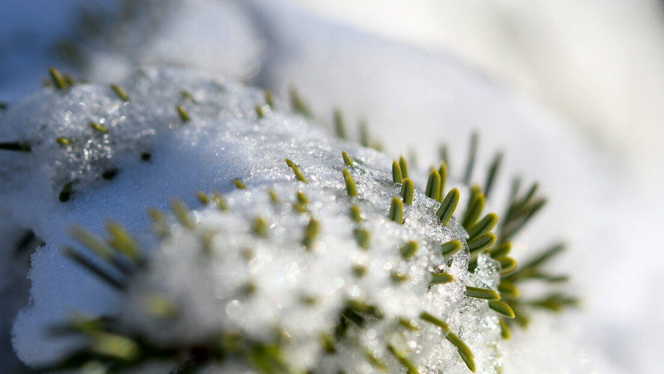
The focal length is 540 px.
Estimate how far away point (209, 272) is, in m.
0.106
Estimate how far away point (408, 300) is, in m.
0.124
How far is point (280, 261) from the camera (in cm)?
11.2
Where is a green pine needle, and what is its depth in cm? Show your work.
Location: (95, 269)
Edges: (65, 249), (126, 288)
Size in pixels = √((126 - 65)² + (288 - 249)²) = 72 px
Actual size ≈ 1.4 cm
Distance from the camera = focal length × actual size / size in pixels = 540 × 1.4 / 72 = 10.5 cm
